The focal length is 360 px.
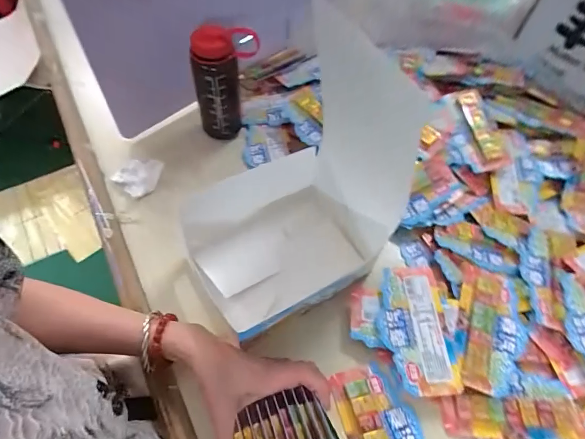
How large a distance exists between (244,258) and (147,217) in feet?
0.490

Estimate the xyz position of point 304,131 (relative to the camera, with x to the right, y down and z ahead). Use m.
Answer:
(0.020, -0.141, 0.574)

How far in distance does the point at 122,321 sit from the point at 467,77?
0.615 m

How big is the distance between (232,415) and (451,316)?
27.3cm

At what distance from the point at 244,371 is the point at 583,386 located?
39.2 cm

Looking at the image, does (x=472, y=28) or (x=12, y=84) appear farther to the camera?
(x=12, y=84)

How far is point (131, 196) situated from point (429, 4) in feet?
1.957

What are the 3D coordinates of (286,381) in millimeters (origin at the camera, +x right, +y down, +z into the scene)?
(-6, 157, 347)

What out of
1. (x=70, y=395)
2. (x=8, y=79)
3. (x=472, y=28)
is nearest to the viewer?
(x=70, y=395)

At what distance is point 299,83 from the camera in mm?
645

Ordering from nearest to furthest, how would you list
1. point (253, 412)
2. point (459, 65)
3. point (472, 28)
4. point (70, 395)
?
point (70, 395), point (253, 412), point (459, 65), point (472, 28)

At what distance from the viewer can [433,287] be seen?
17.24 inches

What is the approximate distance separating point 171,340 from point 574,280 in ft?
1.598

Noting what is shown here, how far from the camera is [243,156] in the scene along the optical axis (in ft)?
1.919

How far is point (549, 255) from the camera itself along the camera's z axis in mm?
477

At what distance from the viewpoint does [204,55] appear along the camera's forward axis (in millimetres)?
472

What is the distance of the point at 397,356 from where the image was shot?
40.1 cm

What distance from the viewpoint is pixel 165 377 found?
0.390 m

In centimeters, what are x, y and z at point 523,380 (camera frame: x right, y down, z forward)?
(26.5, 18.5, 41.0)

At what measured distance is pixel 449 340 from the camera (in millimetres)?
411

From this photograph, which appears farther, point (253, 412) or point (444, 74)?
point (444, 74)

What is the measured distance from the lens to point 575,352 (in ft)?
1.388

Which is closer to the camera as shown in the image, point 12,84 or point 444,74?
point 444,74
